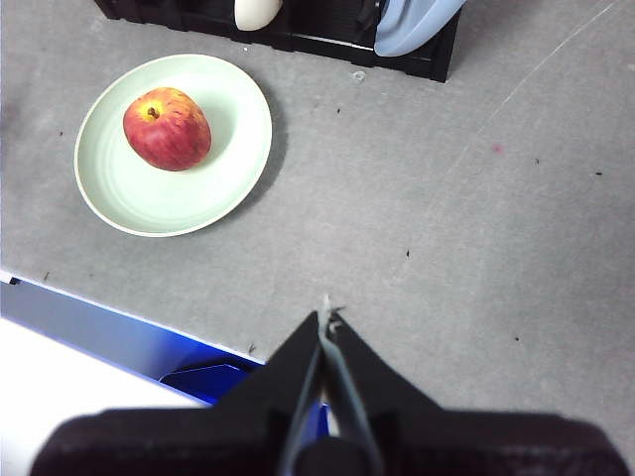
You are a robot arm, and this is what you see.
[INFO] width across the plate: 19.9cm
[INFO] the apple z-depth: 38.8cm
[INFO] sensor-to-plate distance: 44.6cm
